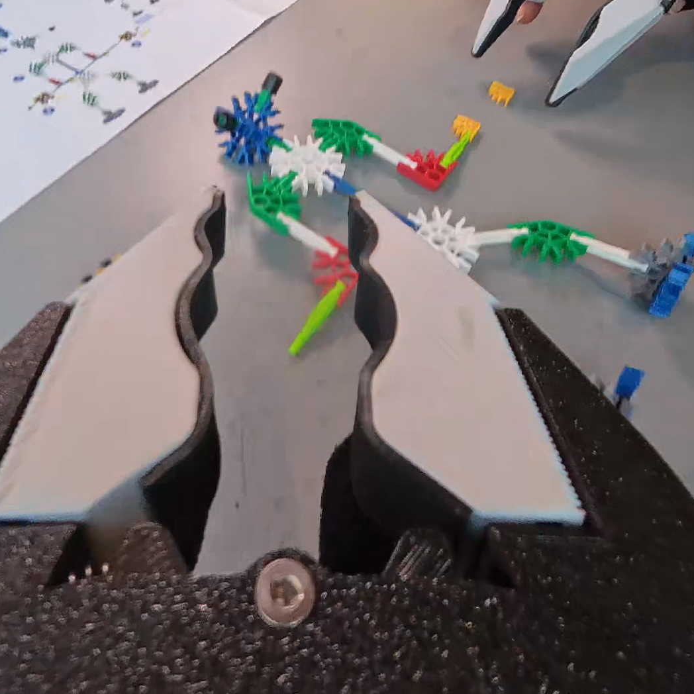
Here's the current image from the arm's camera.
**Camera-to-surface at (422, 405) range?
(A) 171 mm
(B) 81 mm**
B

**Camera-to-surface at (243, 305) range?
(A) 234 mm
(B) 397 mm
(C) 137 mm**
A

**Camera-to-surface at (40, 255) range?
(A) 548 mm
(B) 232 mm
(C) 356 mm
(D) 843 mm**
B

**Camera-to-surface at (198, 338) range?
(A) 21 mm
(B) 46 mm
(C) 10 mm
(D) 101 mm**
D

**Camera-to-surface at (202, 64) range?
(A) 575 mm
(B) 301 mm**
B

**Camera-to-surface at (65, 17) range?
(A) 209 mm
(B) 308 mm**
B

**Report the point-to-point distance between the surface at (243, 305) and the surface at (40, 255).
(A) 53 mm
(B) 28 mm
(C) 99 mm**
C

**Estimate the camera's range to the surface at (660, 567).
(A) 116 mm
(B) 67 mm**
B

